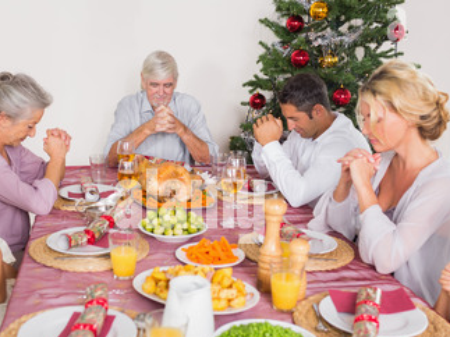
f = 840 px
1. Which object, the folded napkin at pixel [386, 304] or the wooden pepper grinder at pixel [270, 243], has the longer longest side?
the wooden pepper grinder
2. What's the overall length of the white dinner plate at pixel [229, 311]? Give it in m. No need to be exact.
0.3 m
